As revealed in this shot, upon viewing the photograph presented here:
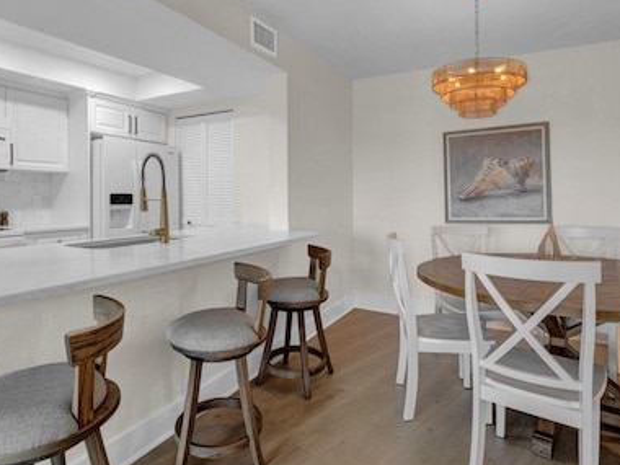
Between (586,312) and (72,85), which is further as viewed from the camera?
(72,85)

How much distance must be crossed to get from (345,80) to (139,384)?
344 cm

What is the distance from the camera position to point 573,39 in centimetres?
321

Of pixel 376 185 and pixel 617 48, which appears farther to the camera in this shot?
pixel 376 185

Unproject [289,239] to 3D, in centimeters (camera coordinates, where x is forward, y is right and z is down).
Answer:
(265, -14, 3)

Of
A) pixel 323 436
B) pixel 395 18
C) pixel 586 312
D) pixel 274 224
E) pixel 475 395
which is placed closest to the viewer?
pixel 586 312

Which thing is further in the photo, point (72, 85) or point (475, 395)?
point (72, 85)

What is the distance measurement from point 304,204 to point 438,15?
1773mm

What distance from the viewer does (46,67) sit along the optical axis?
3.26 m

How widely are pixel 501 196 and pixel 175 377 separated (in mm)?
3132

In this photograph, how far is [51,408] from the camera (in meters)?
1.07

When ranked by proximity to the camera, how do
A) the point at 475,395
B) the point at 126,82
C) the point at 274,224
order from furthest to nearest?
1. the point at 126,82
2. the point at 274,224
3. the point at 475,395

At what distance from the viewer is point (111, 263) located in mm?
1652

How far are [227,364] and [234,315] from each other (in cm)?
80

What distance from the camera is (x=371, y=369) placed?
9.47 ft

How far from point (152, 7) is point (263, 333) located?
5.72 ft

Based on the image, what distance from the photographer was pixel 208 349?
168cm

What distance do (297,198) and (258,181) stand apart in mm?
639

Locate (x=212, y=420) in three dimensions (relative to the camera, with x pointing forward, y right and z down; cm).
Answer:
(225, -54, 102)

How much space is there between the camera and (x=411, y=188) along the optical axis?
162 inches

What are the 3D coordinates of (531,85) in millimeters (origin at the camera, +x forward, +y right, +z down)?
(3544, 2000, -1343)

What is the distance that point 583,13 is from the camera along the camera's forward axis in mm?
2729

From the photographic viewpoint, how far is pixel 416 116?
403cm
